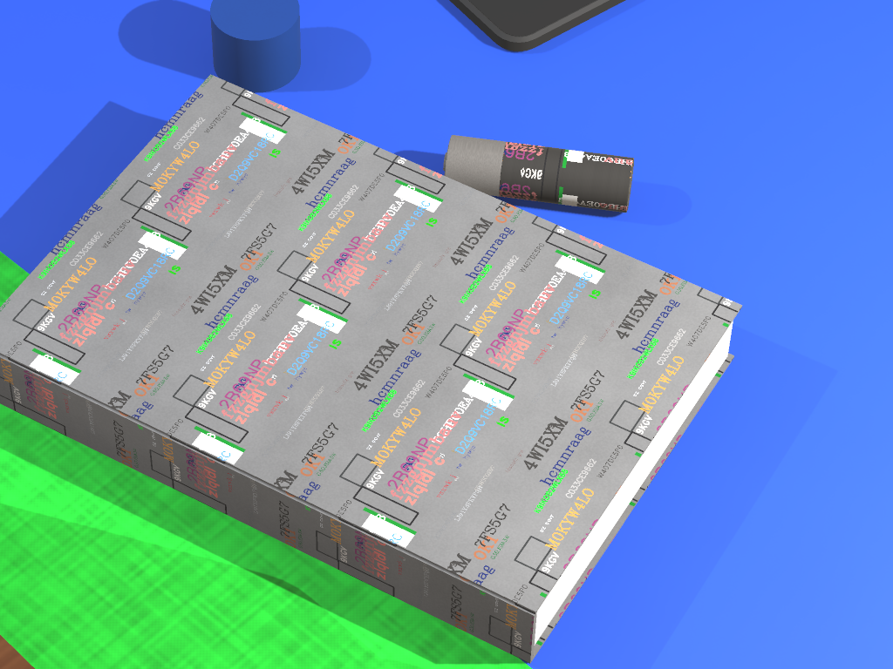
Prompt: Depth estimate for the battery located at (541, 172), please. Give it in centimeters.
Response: 105.1 cm

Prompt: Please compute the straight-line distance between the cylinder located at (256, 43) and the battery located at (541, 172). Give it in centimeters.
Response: 12.4 cm

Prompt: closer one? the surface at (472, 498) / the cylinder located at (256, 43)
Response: The surface at (472, 498)

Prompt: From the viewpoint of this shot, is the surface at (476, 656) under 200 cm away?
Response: Yep

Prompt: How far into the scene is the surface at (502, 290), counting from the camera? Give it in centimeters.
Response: 99.7 cm

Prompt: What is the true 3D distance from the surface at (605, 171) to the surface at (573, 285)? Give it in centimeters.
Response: 6.8 cm

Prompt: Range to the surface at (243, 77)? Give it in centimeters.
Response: 109.5 cm

